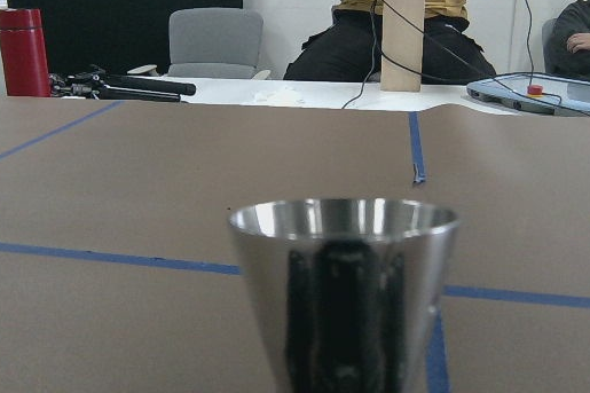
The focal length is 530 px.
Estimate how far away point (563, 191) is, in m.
0.430
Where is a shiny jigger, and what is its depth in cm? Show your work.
Location: (344, 275)
Opposite edges: (250, 296), (439, 296)
Apparent size = 439 - 250 = 189 px
Real size ≈ 6.6 cm
Distance = focal length × real size / apparent size = 530 × 6.6 / 189 = 18.5 cm
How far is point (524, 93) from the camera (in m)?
1.095
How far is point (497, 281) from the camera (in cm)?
30.8
